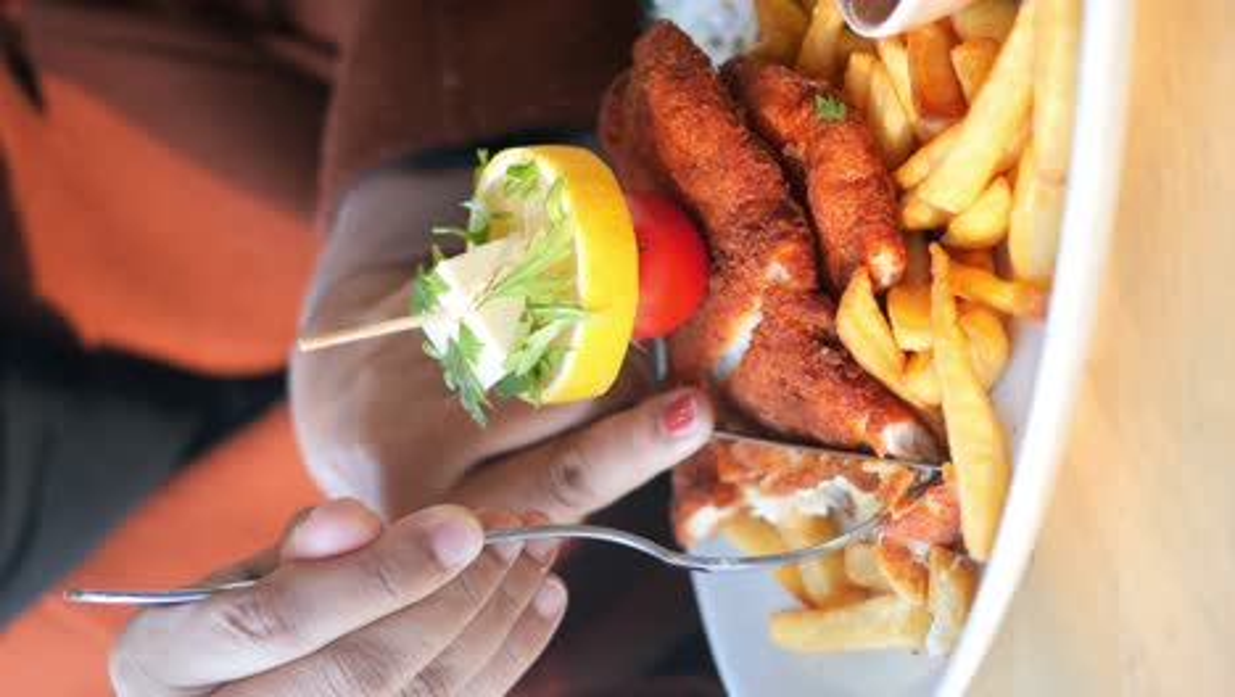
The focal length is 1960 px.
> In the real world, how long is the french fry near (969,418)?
0.063 metres
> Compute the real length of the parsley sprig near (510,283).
0.056 metres
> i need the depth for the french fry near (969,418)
0.393 metres
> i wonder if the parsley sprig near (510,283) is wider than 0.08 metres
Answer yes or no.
no
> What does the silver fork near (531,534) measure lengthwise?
0.206 metres
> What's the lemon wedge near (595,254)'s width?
0.029 metres
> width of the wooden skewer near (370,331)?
0.002 metres
